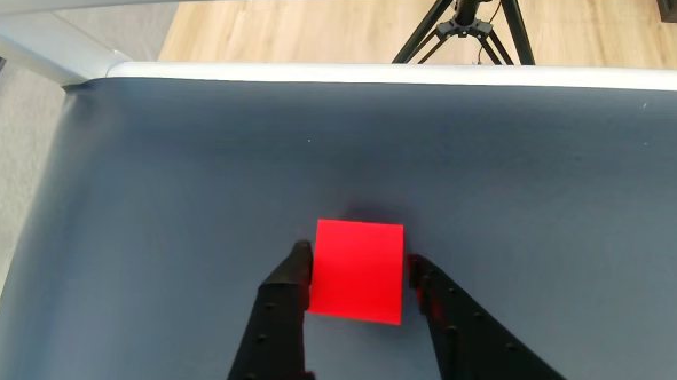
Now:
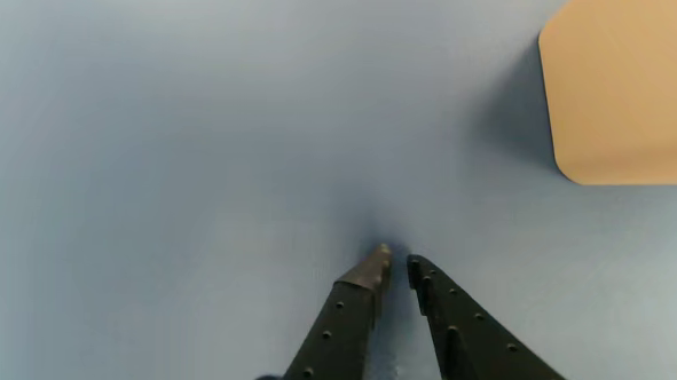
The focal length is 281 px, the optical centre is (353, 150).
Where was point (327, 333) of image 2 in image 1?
on the gripper
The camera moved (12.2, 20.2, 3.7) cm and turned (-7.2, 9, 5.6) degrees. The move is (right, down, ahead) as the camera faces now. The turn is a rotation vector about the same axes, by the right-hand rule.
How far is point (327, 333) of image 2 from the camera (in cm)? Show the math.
In image 1: it moves with the camera, so can't triangulate
Depth ≈ 7.5 cm
